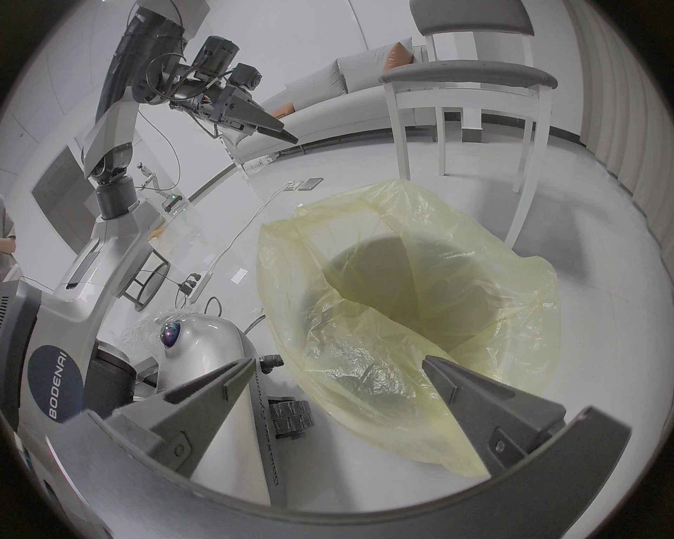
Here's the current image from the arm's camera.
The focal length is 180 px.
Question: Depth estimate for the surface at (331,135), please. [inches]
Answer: Roughly 52.2 in.

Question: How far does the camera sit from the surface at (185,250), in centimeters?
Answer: Depth: 120.0 cm.

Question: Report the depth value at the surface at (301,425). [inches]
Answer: That's 9.6 in.

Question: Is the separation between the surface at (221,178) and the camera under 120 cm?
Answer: no

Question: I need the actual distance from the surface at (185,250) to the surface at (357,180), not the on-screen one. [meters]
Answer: Looks like 1.389 m.

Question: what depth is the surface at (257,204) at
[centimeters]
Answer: 118.8 cm, roughly.

